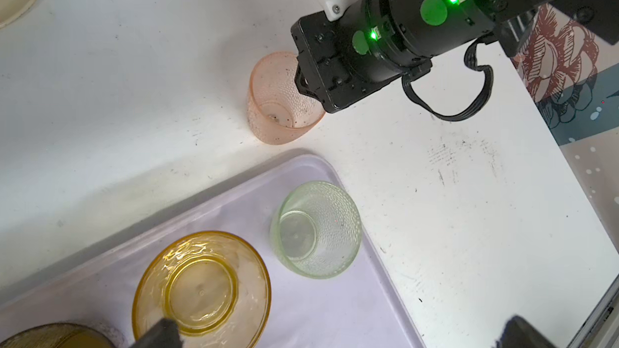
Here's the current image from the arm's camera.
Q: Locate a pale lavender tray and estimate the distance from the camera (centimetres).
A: (354, 342), 33 centimetres
